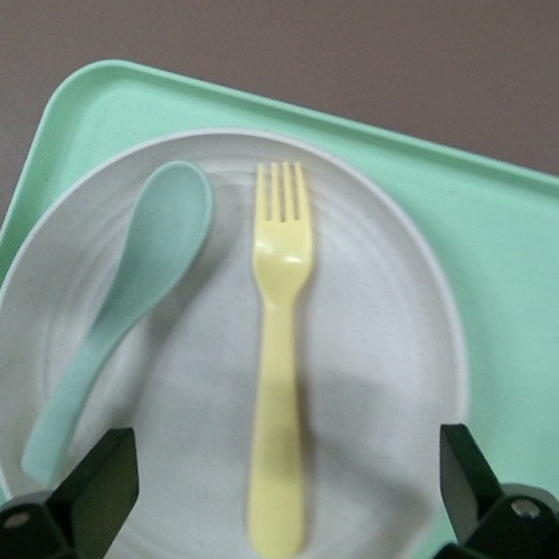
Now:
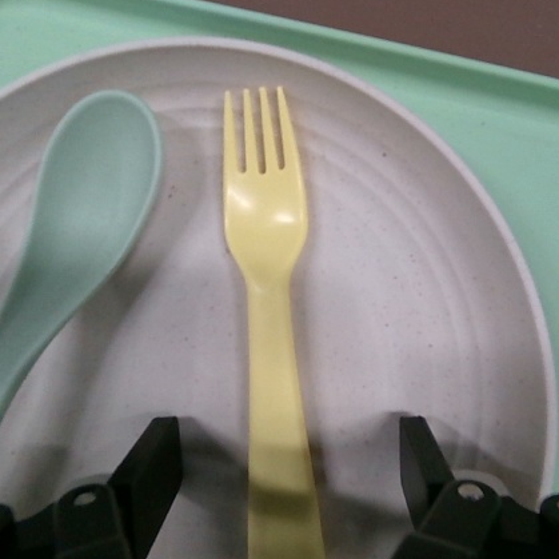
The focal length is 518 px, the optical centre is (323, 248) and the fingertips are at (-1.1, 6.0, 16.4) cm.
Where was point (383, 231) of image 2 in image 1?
[367, 271]
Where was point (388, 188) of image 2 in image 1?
[372, 240]
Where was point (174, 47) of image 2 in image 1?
[224, 134]
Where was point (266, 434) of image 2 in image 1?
[268, 409]
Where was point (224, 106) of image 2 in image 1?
[258, 172]
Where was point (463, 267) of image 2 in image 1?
[419, 304]
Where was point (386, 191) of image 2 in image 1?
[370, 242]
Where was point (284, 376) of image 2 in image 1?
[285, 370]
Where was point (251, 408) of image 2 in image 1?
[259, 391]
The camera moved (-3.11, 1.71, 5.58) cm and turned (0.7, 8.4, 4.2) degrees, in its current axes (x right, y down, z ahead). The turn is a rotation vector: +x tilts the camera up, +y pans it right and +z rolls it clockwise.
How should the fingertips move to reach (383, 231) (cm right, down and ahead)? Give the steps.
Match in image 1: (367, 271)
Lens distortion: small
With the camera's turn undone = (367, 271) rotated by (-0.7, -8.4, -4.2) degrees = (293, 277)
Parallax in x = 293 - 383 = -90 px
Pixels from centre = 293 - 323 = -30 px
Depth = (focal length * move right - pixels from centre * move ahead) / parallax = (518 * (-3.11) - (-30) * 5.58) / (-90) = (-1610.98 - (-167.4)) / (-90) = -1443.58 / (-90) = 16.0 cm
Right of the camera = (x - centre x) * depth / focal length = (383 - 323) * 16.0 / 518 = 1.9 cm
Down from the camera = (y - centre y) * depth / focal length = (231 - 248) * 16.0 / 518 = -0.5 cm
Offset = (right, down, depth) - fingertips = (1.9, -0.5, 16.0) - (-1.1, 6.0, 16.4) = (3.0, -6.5, -0.4) cm
Between the fingers? no
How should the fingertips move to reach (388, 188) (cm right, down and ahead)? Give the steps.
Match in image 1: (372, 240)
Lens distortion: small
With the camera's turn undone = (372, 240) rotated by (-0.7, -8.4, -4.2) degrees = (295, 246)
Parallax in x = 295 - 388 = -93 px
Pixels from centre = 295 - 323 = -28 px
Depth = (focal length * move right - pixels from centre * move ahead) / parallax = (518 * (-3.11) - (-28) * 5.58) / (-93) = (-1610.98 - (-156.24)) / (-93) = -1454.74 / (-93) = 15.6 cm
Right of the camera = (x - centre x) * depth / focal length = (388 - 323) * 15.6 / 518 = 2.0 cm
Down from the camera = (y - centre y) * depth / focal length = (188 - 248) * 15.6 / 518 = -1.8 cm
Offset = (right, down, depth) - fingertips = (2.0, -1.8, 15.6) - (-1.1, 6.0, 16.4) = (3.1, -7.8, -0.8) cm
Between the fingers? no
